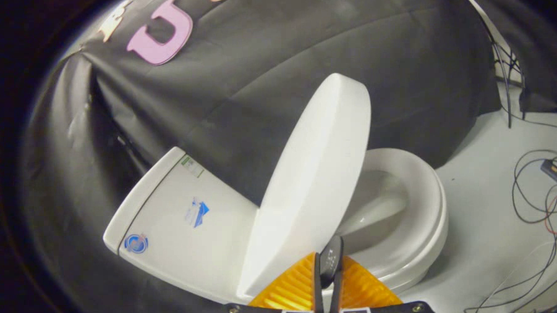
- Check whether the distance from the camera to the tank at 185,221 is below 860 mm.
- yes
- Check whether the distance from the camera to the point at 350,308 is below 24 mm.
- no
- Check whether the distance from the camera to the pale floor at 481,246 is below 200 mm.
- no
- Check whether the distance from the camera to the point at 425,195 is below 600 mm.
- yes
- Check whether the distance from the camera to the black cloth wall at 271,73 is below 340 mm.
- no
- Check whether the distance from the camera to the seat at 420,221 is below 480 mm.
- yes
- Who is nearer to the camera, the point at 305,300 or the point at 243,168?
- The nearer to the camera, of the point at 305,300 and the point at 243,168, is the point at 305,300.
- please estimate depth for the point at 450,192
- Looking through the camera, the point at 450,192 is about 478 mm away.
